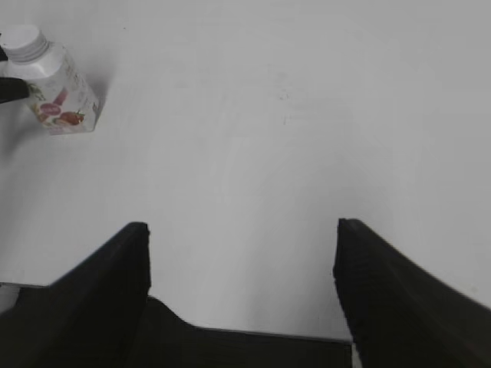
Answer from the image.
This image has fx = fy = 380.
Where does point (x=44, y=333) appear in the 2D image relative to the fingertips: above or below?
Below.
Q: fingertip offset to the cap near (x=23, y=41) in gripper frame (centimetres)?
Left: 19.2 cm, up: 3.7 cm, forward: 26.4 cm.
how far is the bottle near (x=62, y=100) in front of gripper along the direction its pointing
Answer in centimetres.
About 28.7 cm.
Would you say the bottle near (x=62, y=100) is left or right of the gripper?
Left.
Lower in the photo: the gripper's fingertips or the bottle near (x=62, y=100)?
The gripper's fingertips.
